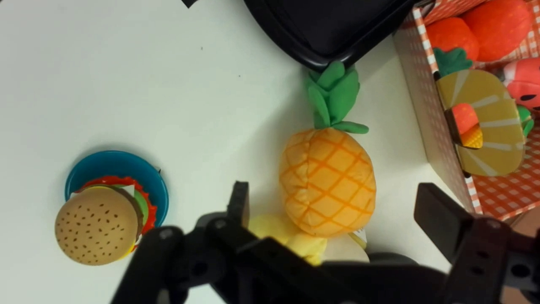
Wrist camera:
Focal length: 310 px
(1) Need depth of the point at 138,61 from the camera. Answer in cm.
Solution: About 29.3 centimeters.
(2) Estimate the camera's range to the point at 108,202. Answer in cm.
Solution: About 26.3 centimeters.
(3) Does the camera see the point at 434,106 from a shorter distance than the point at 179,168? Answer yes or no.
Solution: Yes.
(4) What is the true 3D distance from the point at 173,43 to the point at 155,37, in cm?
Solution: About 1.7 centimeters.
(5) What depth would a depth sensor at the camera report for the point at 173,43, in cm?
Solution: About 29.1 centimeters.
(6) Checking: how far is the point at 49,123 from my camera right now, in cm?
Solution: About 30.1 centimeters.
